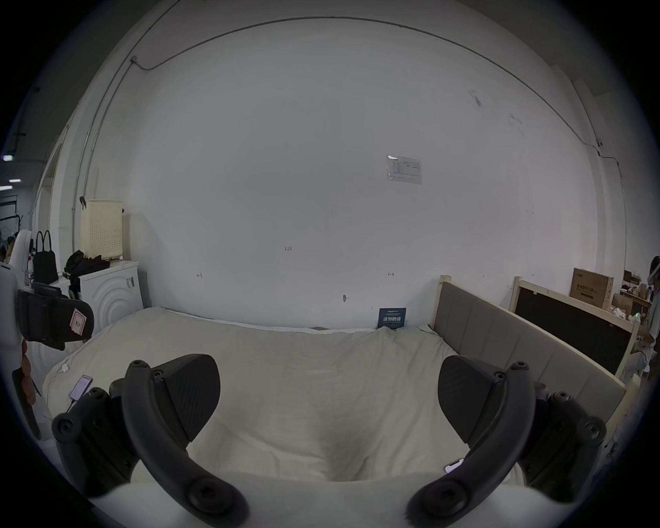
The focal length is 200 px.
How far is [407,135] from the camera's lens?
998 mm

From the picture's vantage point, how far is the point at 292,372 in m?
0.696

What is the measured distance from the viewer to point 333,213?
42.59 inches

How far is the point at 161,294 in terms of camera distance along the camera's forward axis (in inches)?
45.87

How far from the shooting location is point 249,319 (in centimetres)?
117.5

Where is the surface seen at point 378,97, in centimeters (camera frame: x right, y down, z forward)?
(31.9, -109.6, 95.1)

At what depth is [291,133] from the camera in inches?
39.42

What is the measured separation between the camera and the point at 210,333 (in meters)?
0.890

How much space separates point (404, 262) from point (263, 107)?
1360mm

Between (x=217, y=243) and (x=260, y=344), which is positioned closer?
(x=260, y=344)

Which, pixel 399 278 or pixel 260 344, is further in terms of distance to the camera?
pixel 399 278

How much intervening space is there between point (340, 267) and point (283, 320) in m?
0.491

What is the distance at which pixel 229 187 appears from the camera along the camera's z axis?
1053 mm

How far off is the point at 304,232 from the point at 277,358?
0.678 m

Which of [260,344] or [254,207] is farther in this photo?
[254,207]

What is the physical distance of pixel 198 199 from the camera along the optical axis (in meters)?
1.062

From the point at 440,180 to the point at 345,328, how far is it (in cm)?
111.9

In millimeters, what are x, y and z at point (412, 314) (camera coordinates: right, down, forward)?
(538, 323, 1174)

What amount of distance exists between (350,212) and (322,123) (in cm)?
59.8

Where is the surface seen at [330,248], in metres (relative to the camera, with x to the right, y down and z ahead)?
(0.003, -0.092, 1.112)

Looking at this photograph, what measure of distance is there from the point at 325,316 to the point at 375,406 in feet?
2.252
